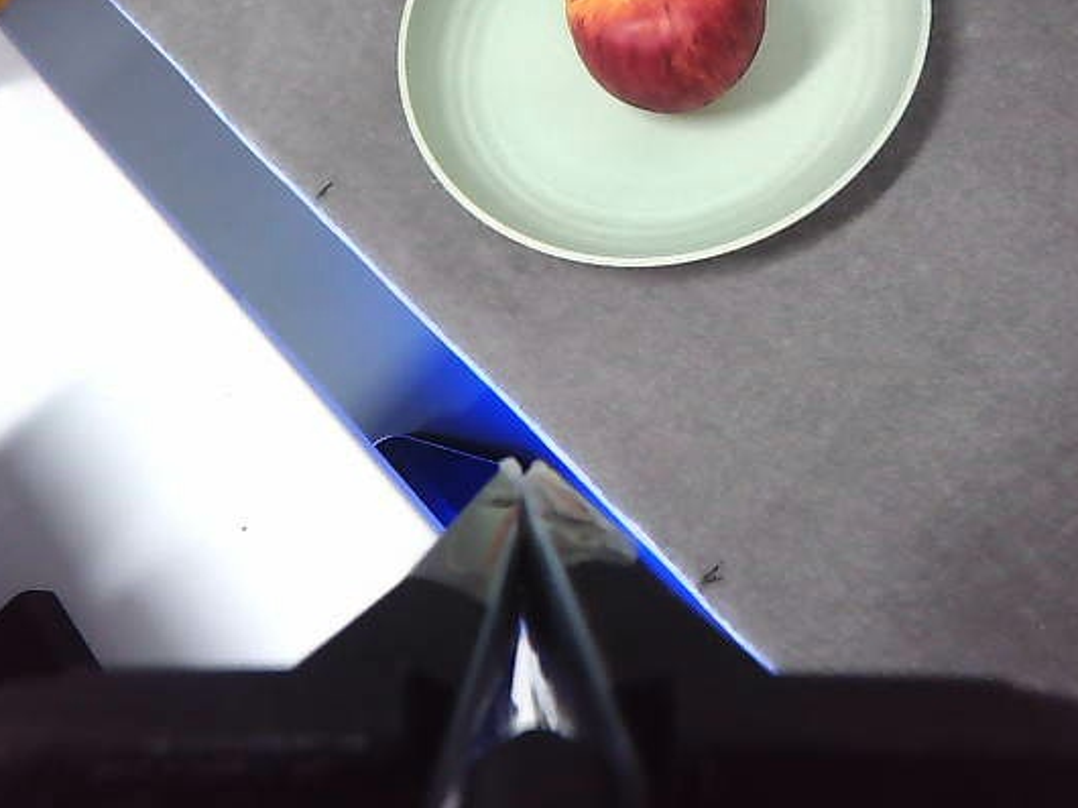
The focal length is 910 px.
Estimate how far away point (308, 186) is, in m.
0.39
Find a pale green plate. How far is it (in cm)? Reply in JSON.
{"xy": [582, 176], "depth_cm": 36.3}
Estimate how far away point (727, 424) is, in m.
0.32
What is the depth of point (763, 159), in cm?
34.7
